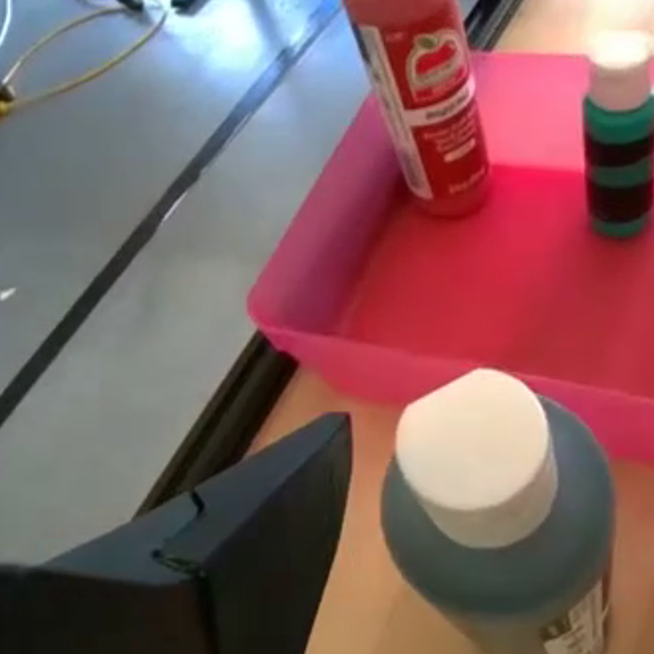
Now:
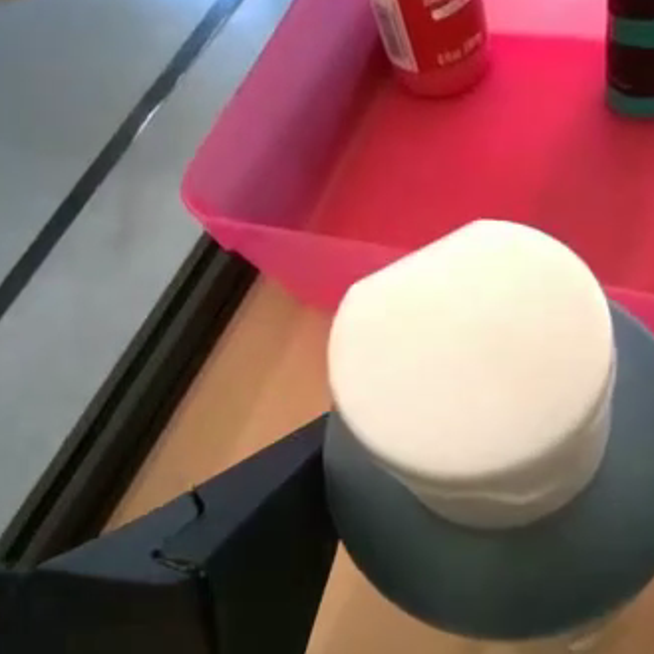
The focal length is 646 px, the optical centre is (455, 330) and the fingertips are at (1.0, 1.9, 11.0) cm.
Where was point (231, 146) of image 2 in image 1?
[283, 269]
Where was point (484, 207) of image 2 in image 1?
[488, 315]
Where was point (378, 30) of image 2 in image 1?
[401, 168]
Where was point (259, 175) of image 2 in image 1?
[304, 291]
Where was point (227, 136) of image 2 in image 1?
[281, 261]
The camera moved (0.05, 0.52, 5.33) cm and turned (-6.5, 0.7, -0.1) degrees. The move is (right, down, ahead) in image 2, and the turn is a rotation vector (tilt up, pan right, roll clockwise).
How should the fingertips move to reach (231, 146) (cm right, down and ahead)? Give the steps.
In image 1: (283, 269)
Lens distortion: small
Corrected for the turn = (283, 269) rotated by (6.5, -0.7, 0.1) degrees = (272, 193)
Disparity in y = 193 − 146 = 47 px
Pixels from centre = 193 − 330 = -137 px
Depth = (focal length × move down − pixels from centre × move ahead) ÷ disparity = (646 × 0.52 − (-137) × 5.33) ÷ 47 = (335.92 − (-730.21)) ÷ 47 = 1066.13 ÷ 47 = 22.7 cm
Right of the camera = (x − centre x) × depth ÷ focal length = (231 − 455) × 22.7 ÷ 646 = -7.9 cm
Down from the camera = (y − centre y) × depth ÷ focal length = (146 − 330) × 22.7 ÷ 646 = -6.5 cm
Offset = (right, down, depth) − fingertips = (-7.9, -6.5, 22.7) − (1.0, 1.9, 11.0) = (-8.9, -8.4, 11.7) cm
Between the fingers? no
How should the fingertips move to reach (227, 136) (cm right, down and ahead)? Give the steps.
In image 1: (281, 261)
Lens distortion: small
Corrected for the turn = (281, 261) rotated by (6.5, -0.7, 0.1) degrees = (269, 185)
Disparity in y = 185 − 136 = 49 px
Pixels from centre = 185 − 330 = -145 px
Depth = (focal length × move down − pixels from centre × move ahead) ÷ disparity = (646 × 0.52 − (-145) × 5.33) ÷ 49 = (335.92 − (-772.85)) ÷ 49 = 1108.77 ÷ 49 = 22.6 cm
Right of the camera = (x − centre x) × depth ÷ focal length = (227 − 455) × 22.6 ÷ 646 = -8.0 cm
Down from the camera = (y − centre y) × depth ÷ focal length = (136 − 330) × 22.6 ÷ 646 = -6.8 cm
Offset = (right, down, depth) − fingertips = (-8.0, -6.8, 22.6) − (1.0, 1.9, 11.0) = (-9.0, -8.7, 11.6) cm
Between the fingers? no
